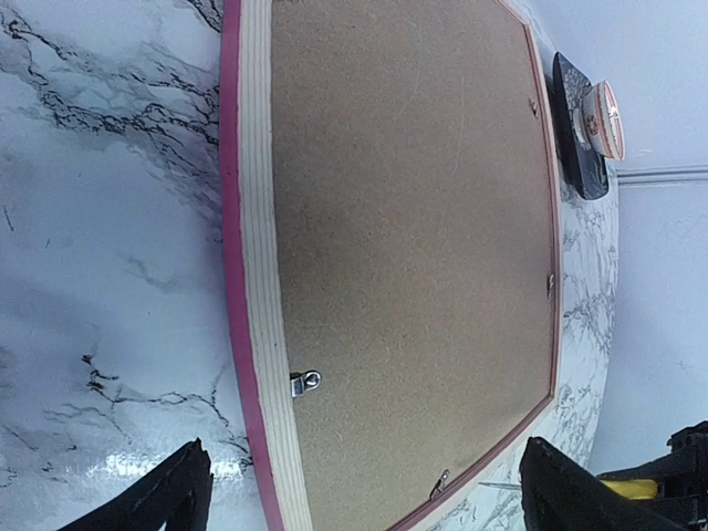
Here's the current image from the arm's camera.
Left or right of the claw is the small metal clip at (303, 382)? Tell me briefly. Easy: left.
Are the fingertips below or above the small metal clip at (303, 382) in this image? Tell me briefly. The fingertips appear below the small metal clip at (303, 382) in the image.
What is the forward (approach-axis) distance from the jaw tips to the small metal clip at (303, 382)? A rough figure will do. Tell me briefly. It's 0.06 metres.
